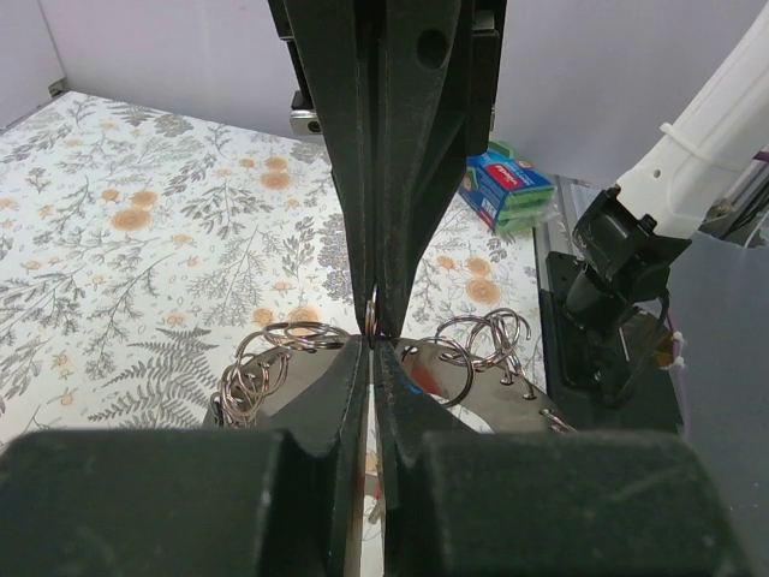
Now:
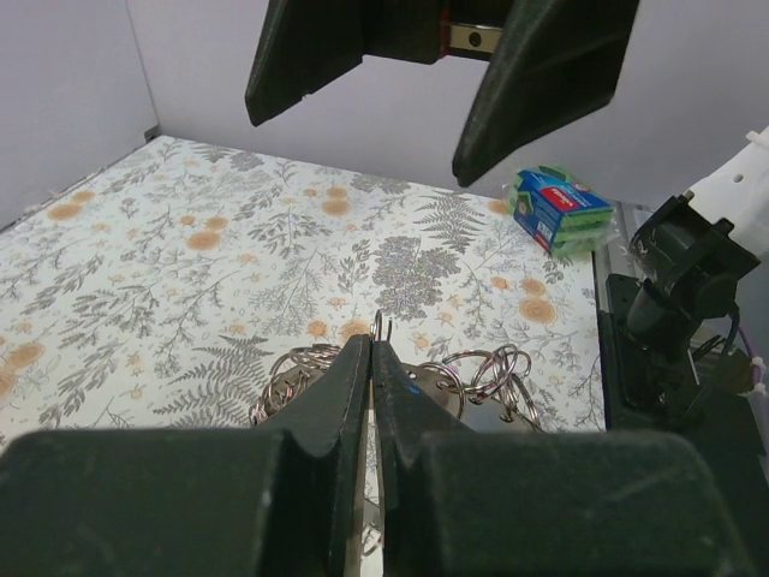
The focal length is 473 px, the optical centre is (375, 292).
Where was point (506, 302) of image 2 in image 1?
[453, 283]
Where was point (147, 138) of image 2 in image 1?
[52, 94]
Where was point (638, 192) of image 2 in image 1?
[575, 167]
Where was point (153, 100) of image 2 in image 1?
[56, 48]
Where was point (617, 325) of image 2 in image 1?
[556, 304]
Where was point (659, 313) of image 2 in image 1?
[596, 294]
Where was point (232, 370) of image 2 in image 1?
[174, 367]
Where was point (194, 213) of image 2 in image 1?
[117, 186]
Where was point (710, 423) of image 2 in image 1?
[638, 398]
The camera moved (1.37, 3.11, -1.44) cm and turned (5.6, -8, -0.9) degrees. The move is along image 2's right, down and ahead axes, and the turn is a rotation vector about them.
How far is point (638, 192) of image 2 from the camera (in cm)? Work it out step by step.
Match in image 1: (575, 167)
Lens distortion: small
Corrected for the turn = (575, 167) rotated by (-5.6, 8, 0.9) degrees = (655, 212)
Shift in y = 212 - 192 = 20 px
Pixels from centre = 212 - 292 = -80 px
Depth = (focal length · move down - pixels from centre · move ahead) / shift = (473 · 3.11 - (-80) · (-1.44)) / 20 = (1471.03 - 115.2) / 20 = 1355.83 / 20 = 67.8 cm
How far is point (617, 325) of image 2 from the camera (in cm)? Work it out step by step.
Match in image 1: (556, 304)
Lens distortion: small
Corrected for the turn = (556, 304) rotated by (-5.6, 8, 0.9) degrees = (638, 357)
Shift in y = 357 - 325 = 32 px
Pixels from centre = 357 - 292 = 65 px
Depth = (focal length · move down - pixels from centre · move ahead) / shift = (473 · 3.11 - 65 · (-1.44)) / 32 = (1471.03 - (-93.6)) / 32 = 1564.63 / 32 = 48.9 cm
